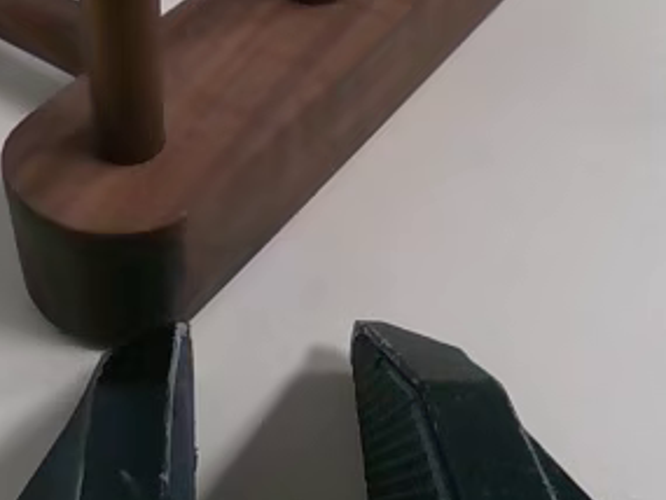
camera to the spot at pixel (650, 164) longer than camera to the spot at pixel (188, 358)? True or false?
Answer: true
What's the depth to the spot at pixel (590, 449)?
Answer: 10.2 cm or so.
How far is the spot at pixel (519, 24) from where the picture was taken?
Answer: Roughly 15.3 cm from the viewpoint.
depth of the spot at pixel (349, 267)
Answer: Depth: 11.6 cm.
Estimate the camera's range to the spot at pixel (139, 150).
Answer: That's 9.6 cm.
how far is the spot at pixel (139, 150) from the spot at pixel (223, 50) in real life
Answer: It comes to 2.2 cm.
